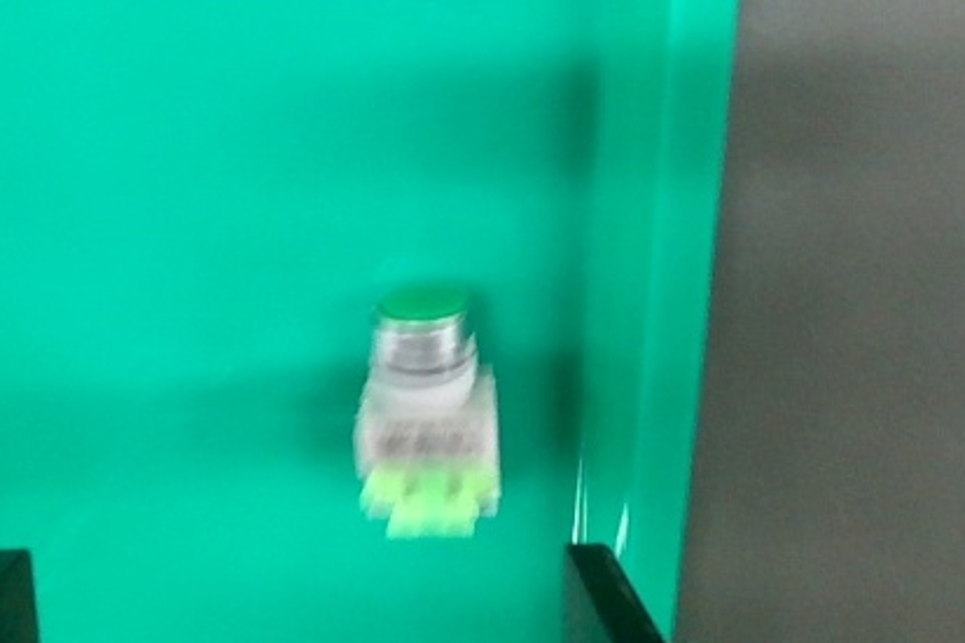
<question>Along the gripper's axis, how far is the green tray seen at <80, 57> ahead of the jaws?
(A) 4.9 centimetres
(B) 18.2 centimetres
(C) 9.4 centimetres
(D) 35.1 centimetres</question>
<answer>C</answer>
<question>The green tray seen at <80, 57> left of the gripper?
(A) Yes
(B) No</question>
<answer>A</answer>
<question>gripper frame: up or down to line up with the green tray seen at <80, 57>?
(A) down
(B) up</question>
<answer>B</answer>
